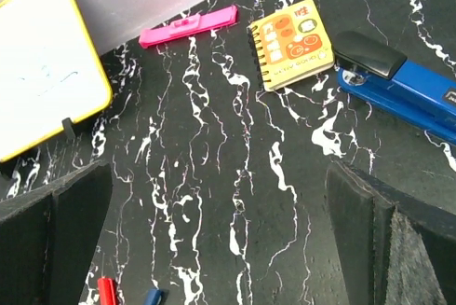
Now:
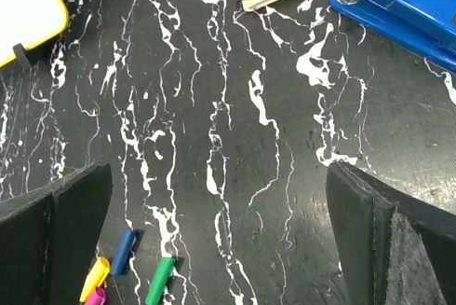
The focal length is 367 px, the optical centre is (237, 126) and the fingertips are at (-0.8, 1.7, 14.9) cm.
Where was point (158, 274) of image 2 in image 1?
out of view
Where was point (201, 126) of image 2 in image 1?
[225, 191]
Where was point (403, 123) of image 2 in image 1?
[409, 188]
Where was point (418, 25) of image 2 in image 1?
[415, 102]
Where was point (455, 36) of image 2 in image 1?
[447, 111]
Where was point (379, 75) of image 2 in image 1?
[385, 145]
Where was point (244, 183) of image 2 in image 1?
[264, 244]
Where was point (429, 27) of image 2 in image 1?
[424, 104]
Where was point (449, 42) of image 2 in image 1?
[444, 117]
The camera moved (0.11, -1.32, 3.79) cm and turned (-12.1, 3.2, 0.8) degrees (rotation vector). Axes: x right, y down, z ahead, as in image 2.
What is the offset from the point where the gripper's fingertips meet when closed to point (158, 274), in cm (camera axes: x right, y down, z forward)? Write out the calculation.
Match in image 1: out of view, so can't triangulate
Depth by eye ≈ 30.3 cm
Right of the camera = (x − centre x) × depth / focal length = (158 − 237) × 30.3 / 367 = -6.5 cm
Down from the camera = (y − centre y) × depth / focal length = (274 − 126) × 30.3 / 367 = 12.2 cm
Offset = (right, down, depth) − fingertips = (-6.5, 12.2, 30.3) − (-0.8, 1.7, 14.9) = (-5.7, 10.5, 15.4) cm
Between the fingers? no
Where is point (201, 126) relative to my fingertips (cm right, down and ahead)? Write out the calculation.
Match in image 1: (225, 191)
Lens distortion: small
With the camera's turn undone = (225, 191) rotated by (12.1, -3.2, -0.8) degrees = (205, 113)
Parallax in y = 113 − 126 = -13 px
Pixels from centre = 113 − 126 = -13 px
Depth = (focal length × move down − pixels from centre × move ahead) / parallax = (367 × (-1.32) − (-13) × 3.79) / (-13) = (-484.44 − (-49.27)) / (-13) = -435.17 / (-13) = 33.5 cm
Right of the camera = (x − centre x) × depth / focal length = (201 − 237) × 33.5 / 367 = -3.3 cm
Down from the camera = (y − centre y) × depth / focal length = (126 − 126) × 33.5 / 367 = 0.0 cm
Offset = (right, down, depth) − fingertips = (-3.3, 0.0, 33.5) − (-0.8, 1.7, 14.9) = (-2.5, -1.7, 18.6) cm
Between the fingers? no
